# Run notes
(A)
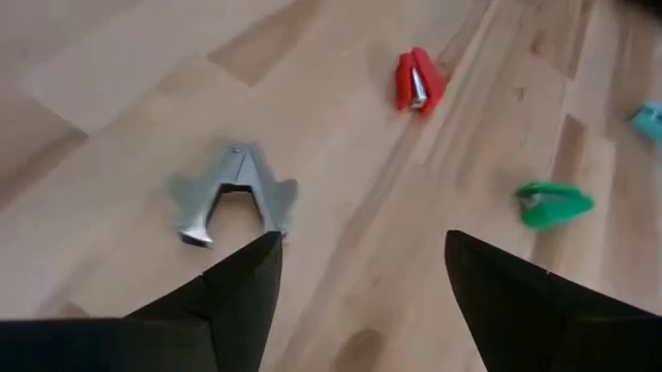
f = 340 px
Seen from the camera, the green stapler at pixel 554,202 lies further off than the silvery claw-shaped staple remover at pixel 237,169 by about 3.3cm.
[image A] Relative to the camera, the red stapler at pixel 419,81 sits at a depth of 20.3cm.
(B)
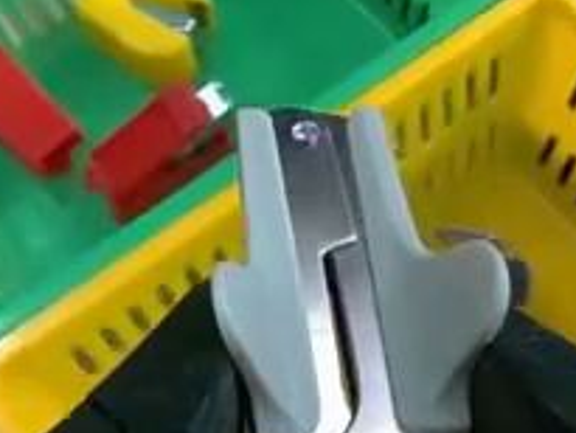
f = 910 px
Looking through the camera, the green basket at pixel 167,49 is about 24.7cm away.
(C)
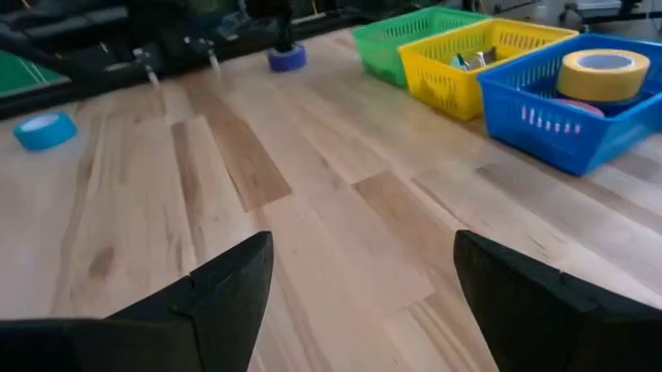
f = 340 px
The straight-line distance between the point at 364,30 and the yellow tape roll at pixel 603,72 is 29.1cm.
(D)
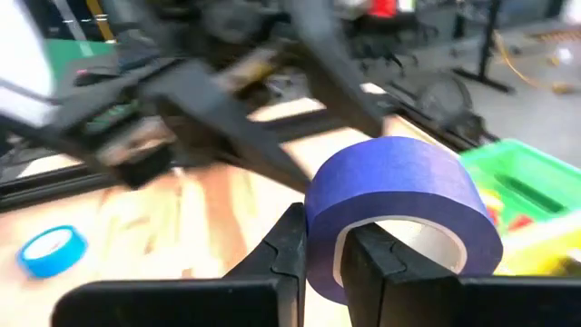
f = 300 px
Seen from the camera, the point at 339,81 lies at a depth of 12.7cm.
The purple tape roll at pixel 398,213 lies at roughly 7.4cm from the camera.
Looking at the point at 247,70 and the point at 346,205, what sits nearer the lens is the point at 346,205.
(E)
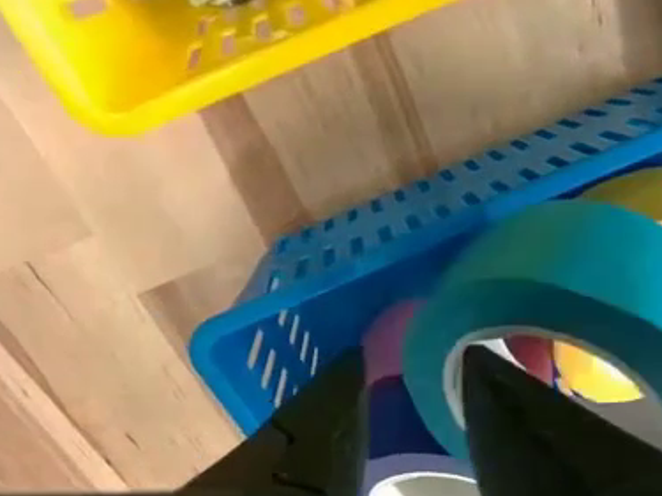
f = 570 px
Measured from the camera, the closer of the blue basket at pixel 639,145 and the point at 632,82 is the blue basket at pixel 639,145.
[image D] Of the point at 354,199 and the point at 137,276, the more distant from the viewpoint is the point at 137,276.
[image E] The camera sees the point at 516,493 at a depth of 7.5cm.
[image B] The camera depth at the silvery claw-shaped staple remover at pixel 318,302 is 10.0cm.
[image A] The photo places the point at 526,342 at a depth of 6.8cm.
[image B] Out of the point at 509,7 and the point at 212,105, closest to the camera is the point at 509,7.
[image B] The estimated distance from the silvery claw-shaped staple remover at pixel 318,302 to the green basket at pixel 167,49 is 16.1cm.
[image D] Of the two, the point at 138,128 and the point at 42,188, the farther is the point at 42,188.
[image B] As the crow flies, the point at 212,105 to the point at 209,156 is 1.5cm.
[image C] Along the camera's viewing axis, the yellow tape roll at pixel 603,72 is 27.0cm out.
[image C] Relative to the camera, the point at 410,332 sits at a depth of 17.7cm.
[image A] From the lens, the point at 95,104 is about 15.8cm away.
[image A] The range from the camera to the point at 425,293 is 16.4cm.
